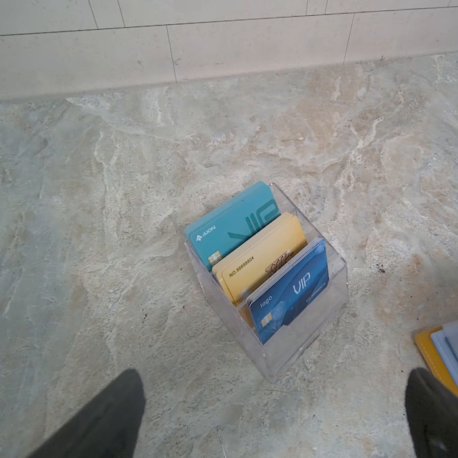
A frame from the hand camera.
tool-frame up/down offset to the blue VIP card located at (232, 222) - down by 4.0 cm
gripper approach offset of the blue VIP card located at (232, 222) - 17.1 cm
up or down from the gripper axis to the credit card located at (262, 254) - down
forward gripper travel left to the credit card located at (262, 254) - 15.4 cm
